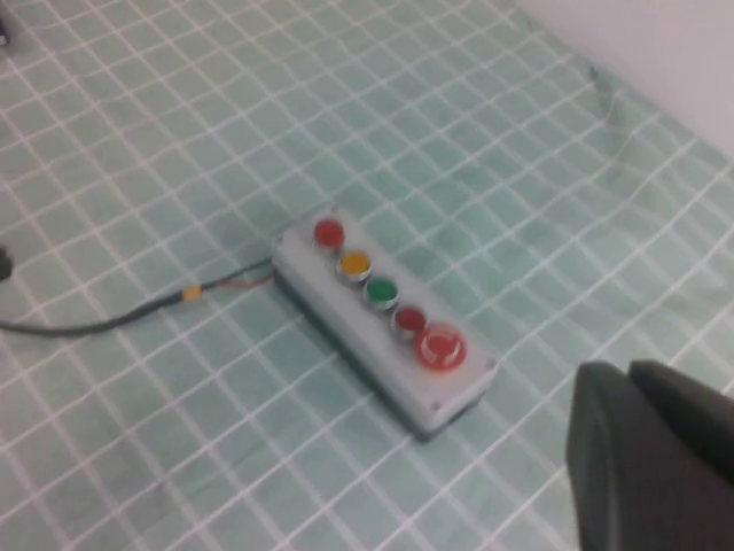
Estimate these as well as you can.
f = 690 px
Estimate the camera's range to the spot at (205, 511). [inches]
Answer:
Its depth is about 17.3 inches.
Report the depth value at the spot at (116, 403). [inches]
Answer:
I'd estimate 18.7 inches.
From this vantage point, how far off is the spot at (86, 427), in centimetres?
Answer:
I'd estimate 46.5 centimetres.
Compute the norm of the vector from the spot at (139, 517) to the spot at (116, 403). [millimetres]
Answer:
It's about 81 millimetres.
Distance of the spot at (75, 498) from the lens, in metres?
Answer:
That's 0.440 metres.
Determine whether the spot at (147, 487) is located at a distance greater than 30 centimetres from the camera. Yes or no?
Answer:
yes
